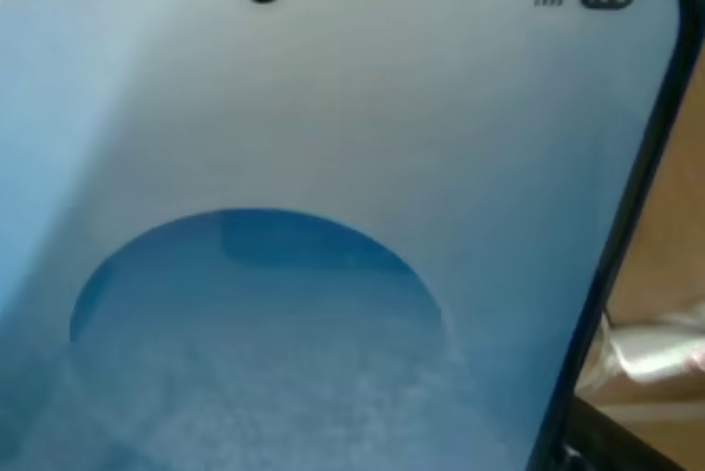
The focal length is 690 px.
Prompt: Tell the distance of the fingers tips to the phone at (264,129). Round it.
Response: 0.05 m

